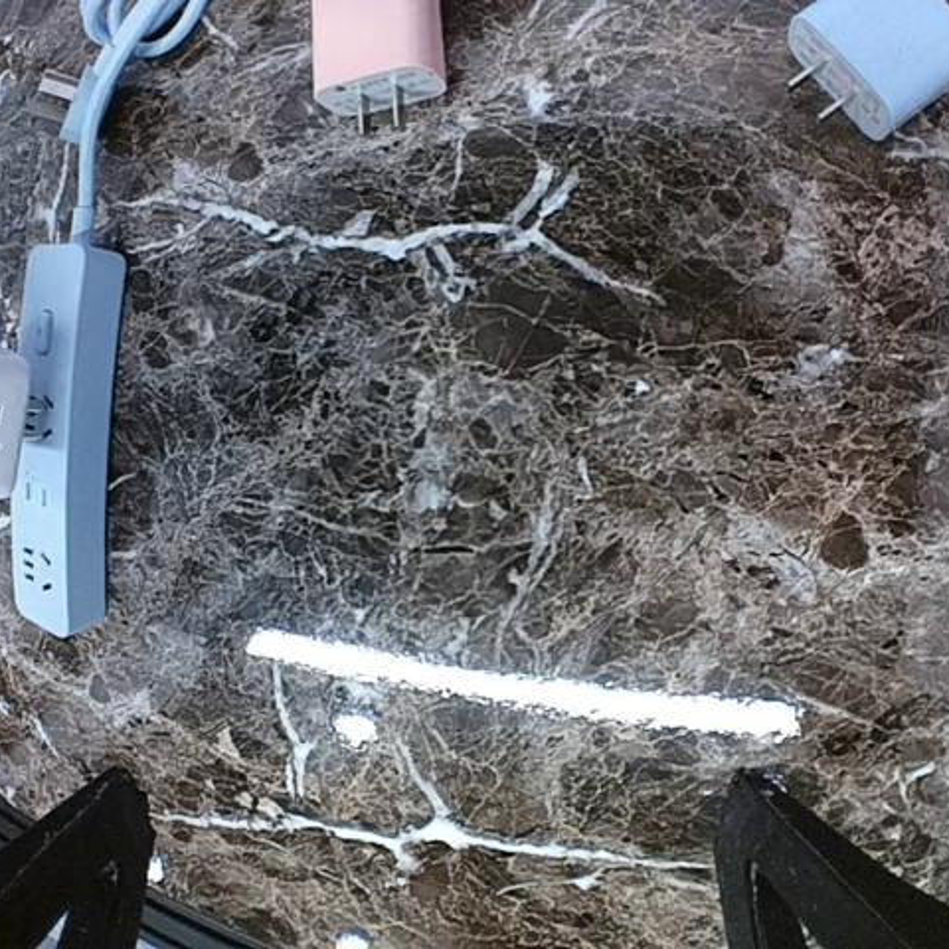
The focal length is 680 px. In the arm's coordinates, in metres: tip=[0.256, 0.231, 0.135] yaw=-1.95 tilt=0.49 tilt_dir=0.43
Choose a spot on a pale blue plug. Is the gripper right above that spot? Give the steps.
Pale blue plug: pixel (882, 56)
Where the gripper would land: (579, 596)
Gap right in the picture ≈ 0.094 m
Gap up in the picture ≈ 0.159 m
Picture right, in the arm's axes = (cos(yaw), sin(yaw)) = (cos(-1.95), sin(-1.95)) = (-0.370, -0.929)
Picture up, in the arm's axes = (-sin(yaw), cos(yaw)) = (0.929, -0.370)
Move = gap right × picture right + gap up × picture up = 0.094 × (-0.370, -0.929) + 0.159 × (0.929, -0.370) = (0.113, -0.146) m
Goal = tip + move = (0.256, 0.231) + (0.113, -0.146) = (0.369, 0.085) m
Distance to move = √(0.113² + (-0.146)²) = 0.185 m
Lined up (within 0.02 m)? 0.185 ≥ 0.02, so no
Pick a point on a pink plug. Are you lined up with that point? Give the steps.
Pink plug: pixel (380, 50)
Where the gripper would land: (579, 596)
Gap right in the picture ≈ -0.054 m
Gap up in the picture ≈ 0.174 m
Picture right, in the arm's axes = (cos(yaw), sin(yaw)) = (cos(-1.95), sin(-1.95)) = (-0.370, -0.929)
Picture up, in the arm's axes = (-sin(yaw), cos(yaw)) = (0.929, -0.370)
Move = gap right × picture right + gap up × picture up = -0.054 × (-0.370, -0.929) + 0.174 × (0.929, -0.370) = (0.182, -0.014) m
Goal = tip + move = (0.256, 0.231) + (0.182, -0.014) = (0.438, 0.217) m
Distance to move = √(0.182² + (-0.014)²) = 0.183 m
Lined up (within 0.02 m)? 0.183 ≥ 0.02, so no
